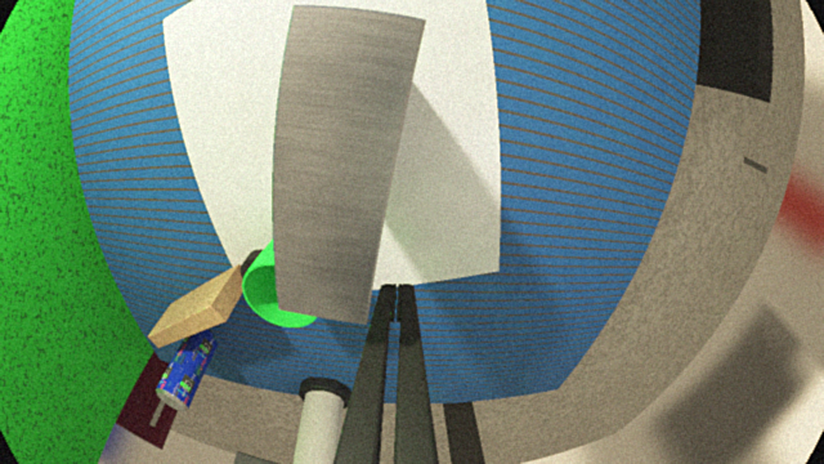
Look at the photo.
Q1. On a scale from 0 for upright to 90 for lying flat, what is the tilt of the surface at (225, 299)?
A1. 0°

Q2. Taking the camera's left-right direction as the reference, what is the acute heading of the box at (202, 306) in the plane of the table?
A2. 25°

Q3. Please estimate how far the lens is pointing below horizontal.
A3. 61°

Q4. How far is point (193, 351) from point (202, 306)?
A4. 0.144 m

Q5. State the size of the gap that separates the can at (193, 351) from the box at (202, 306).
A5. 0.024 m

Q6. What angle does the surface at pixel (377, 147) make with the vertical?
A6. 90°

